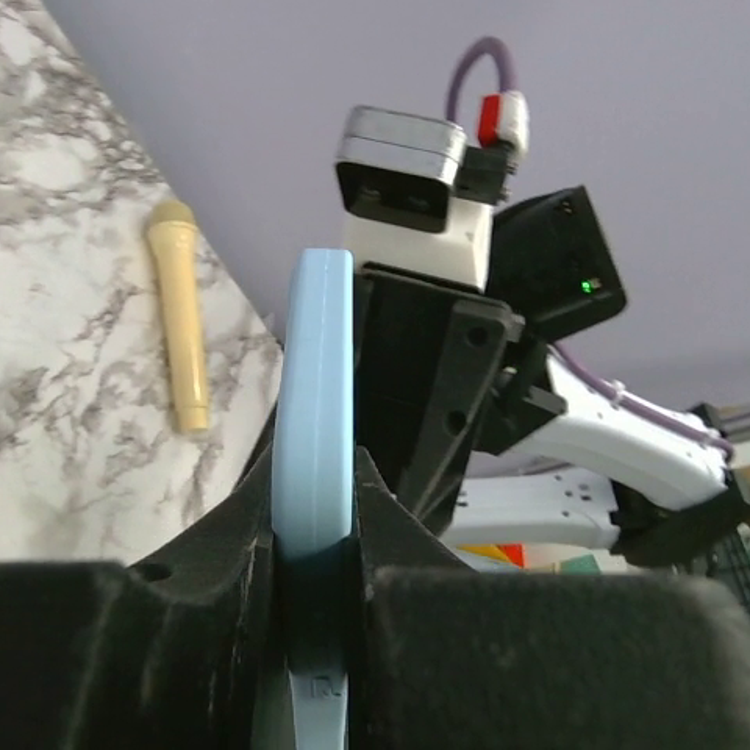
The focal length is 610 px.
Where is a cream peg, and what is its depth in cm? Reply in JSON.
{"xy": [182, 336], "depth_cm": 57.9}
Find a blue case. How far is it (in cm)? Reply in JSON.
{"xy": [317, 407], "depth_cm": 10.3}
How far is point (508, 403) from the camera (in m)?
0.344
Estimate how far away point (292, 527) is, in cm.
9.0
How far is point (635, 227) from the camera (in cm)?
65.7
